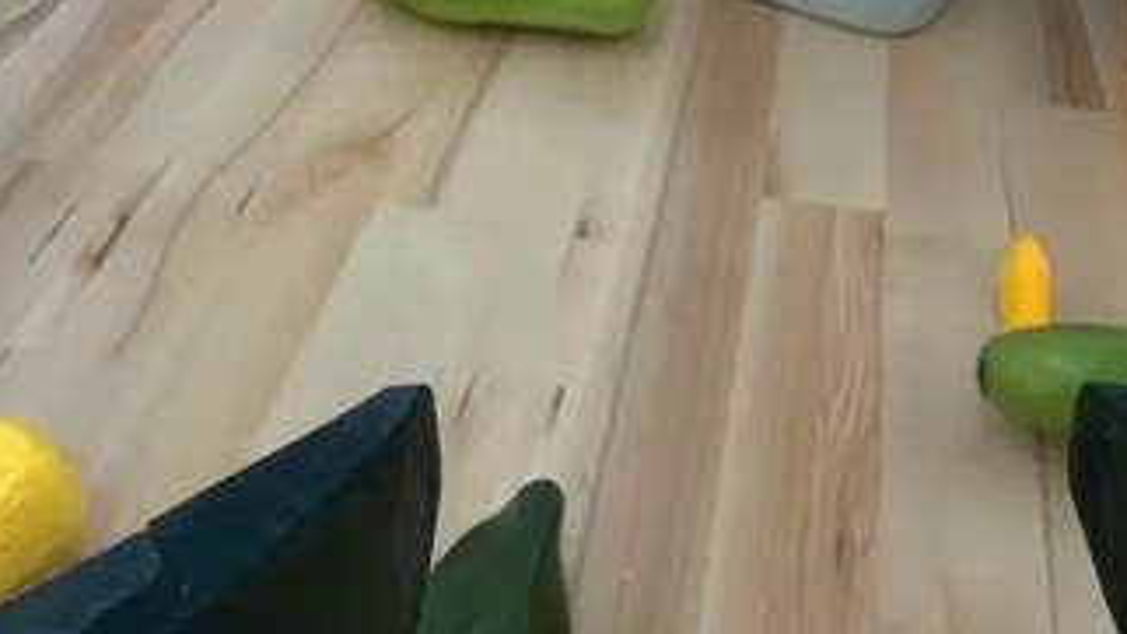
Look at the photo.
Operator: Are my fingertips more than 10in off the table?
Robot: No.
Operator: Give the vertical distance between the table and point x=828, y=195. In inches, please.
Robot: It's 0.0in up.
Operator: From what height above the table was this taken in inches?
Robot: It's 10.1in up.
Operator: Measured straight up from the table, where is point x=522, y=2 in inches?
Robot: Its height is 0.7in.
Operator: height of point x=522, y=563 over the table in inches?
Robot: It's 0.9in up.
